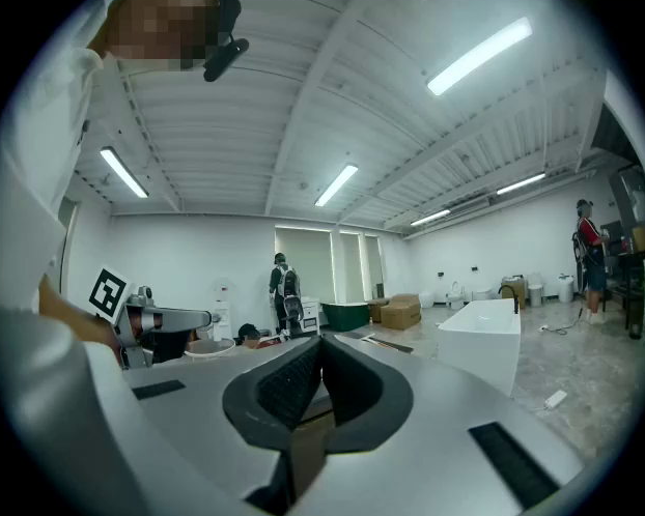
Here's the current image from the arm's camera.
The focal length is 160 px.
the spot at pixel (x=328, y=305) distance from lens: 3.43 meters
depth to the spot at pixel (x=343, y=149): 1.98 meters
lens-to-spot at pixel (x=259, y=256) distance: 3.40 meters
